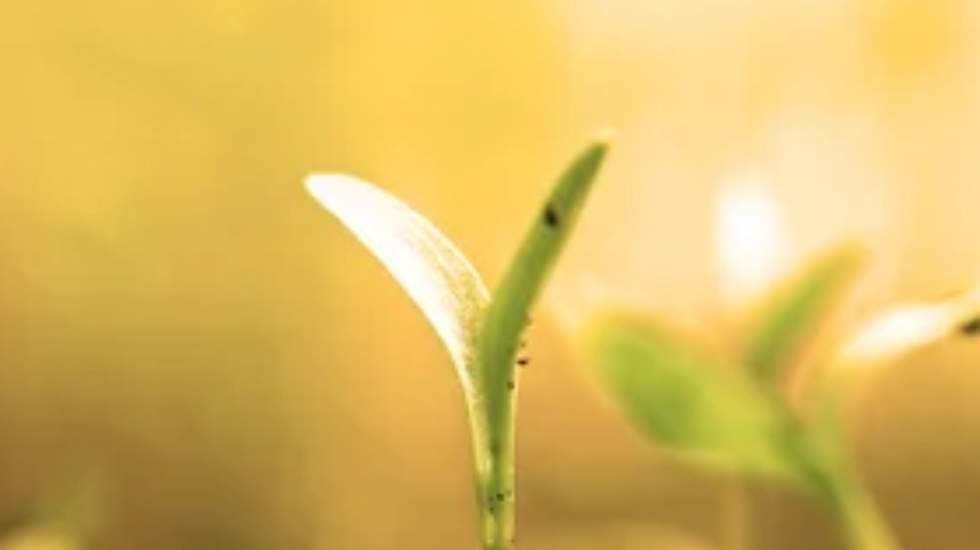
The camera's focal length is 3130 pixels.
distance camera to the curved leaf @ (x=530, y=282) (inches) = 6
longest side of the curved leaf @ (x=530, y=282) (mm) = 15
